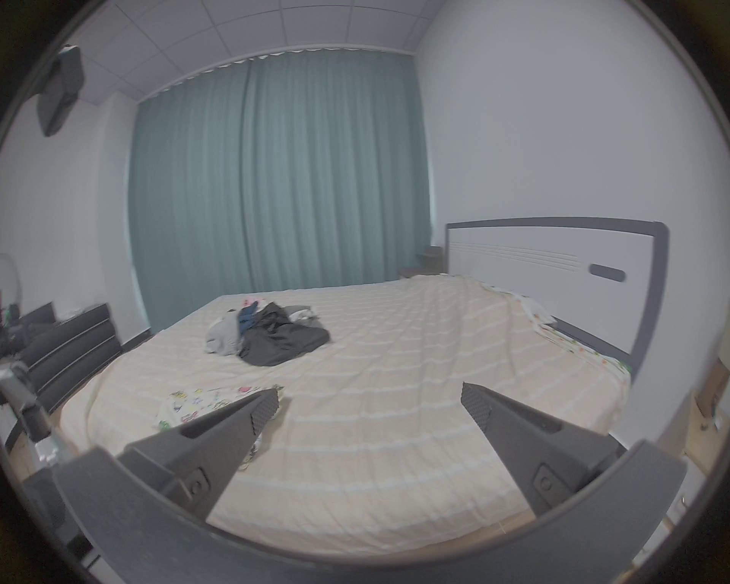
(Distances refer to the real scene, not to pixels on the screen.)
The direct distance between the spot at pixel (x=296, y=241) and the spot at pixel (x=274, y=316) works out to 1.19 metres.
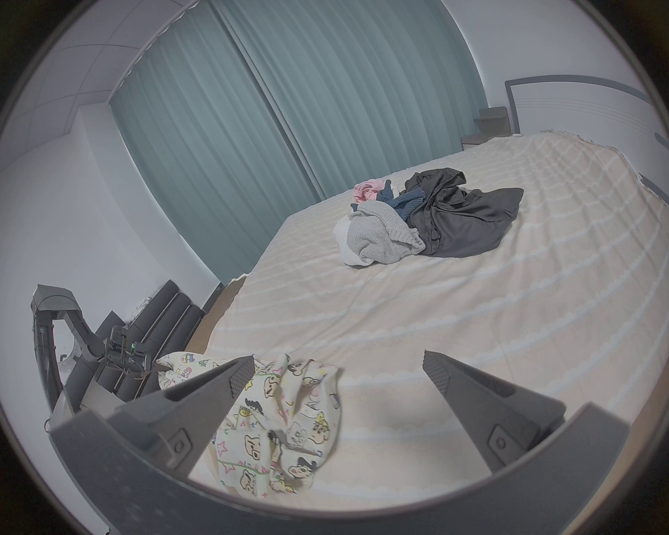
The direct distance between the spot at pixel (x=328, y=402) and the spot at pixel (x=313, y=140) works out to 1.56 metres.
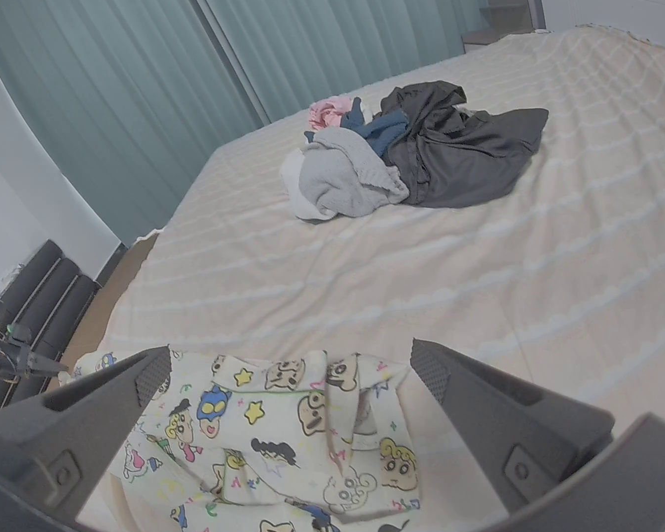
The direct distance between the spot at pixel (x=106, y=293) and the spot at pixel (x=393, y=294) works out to 2.06 metres.
